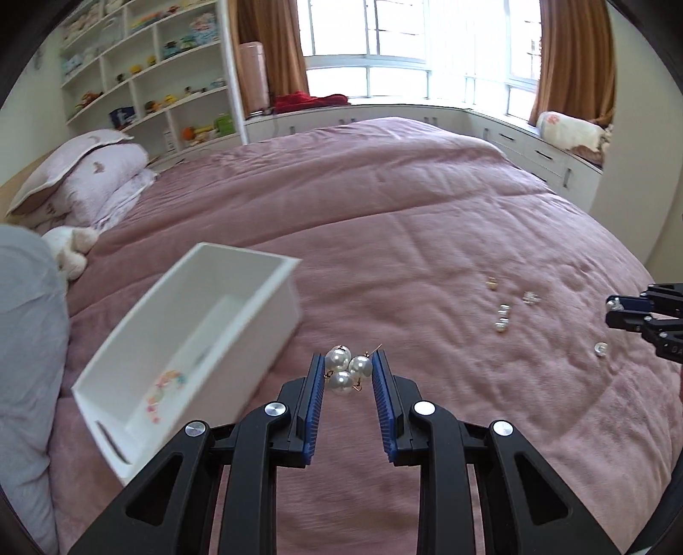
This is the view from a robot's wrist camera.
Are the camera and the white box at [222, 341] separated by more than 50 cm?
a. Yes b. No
b
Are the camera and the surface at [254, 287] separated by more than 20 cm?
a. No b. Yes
b
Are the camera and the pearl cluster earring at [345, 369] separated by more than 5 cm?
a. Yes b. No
a
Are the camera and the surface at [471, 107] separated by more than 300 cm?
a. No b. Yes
a
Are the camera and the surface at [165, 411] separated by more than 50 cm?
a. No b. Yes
a
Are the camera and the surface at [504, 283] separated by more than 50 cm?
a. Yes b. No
b
